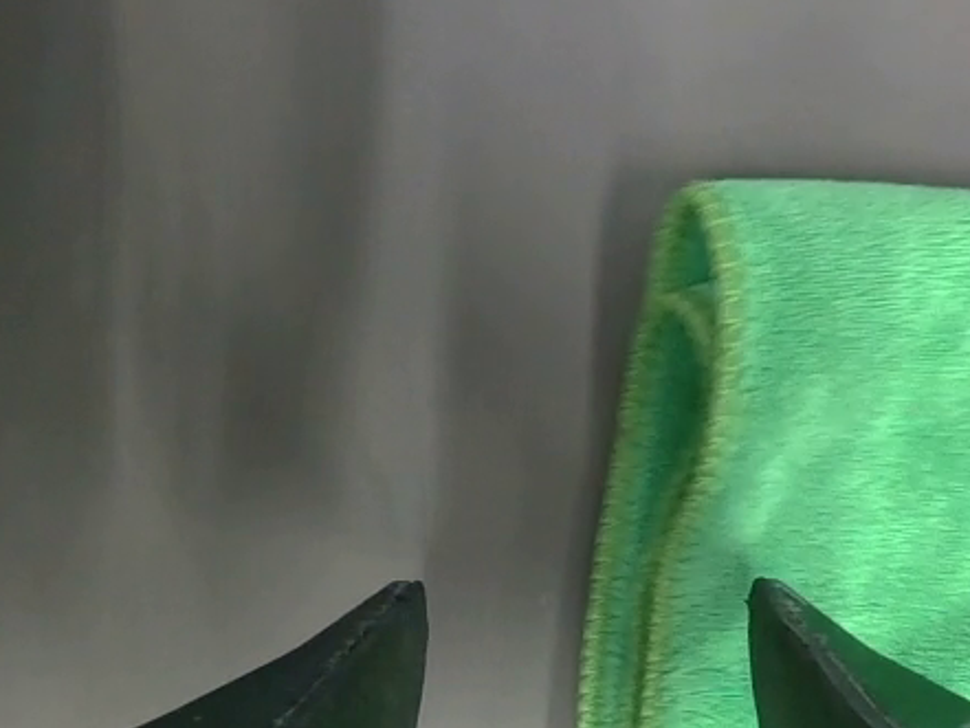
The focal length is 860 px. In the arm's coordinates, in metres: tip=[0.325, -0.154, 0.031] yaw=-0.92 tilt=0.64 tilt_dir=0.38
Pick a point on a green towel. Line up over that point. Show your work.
Green towel: at (966, 414)
Where the gripper would land: (568, 570)
Gap right in the image ≈ 0.069 m
Gap up in the image ≈ 0.030 m
Image right, in the arm's axes = (cos(yaw), sin(yaw)) = (cos(-0.92), sin(-0.92)) = (0.606, -0.796)
Image up, in the arm's axes = (-sin(yaw), cos(yaw)) = (0.796, 0.606)
Move = gap right × image right + gap up × image up = 0.069 × (0.606, -0.796) + 0.030 × (0.796, 0.606) = (0.066, -0.037) m
Goal = tip + move = (0.325, -0.154) + (0.066, -0.037) = (0.391, -0.191) m
Length of the move = √(0.066² + (-0.037)²) = 0.076 m
Lined up already (within 0.02 m)? 0.076 ≥ 0.02, so no
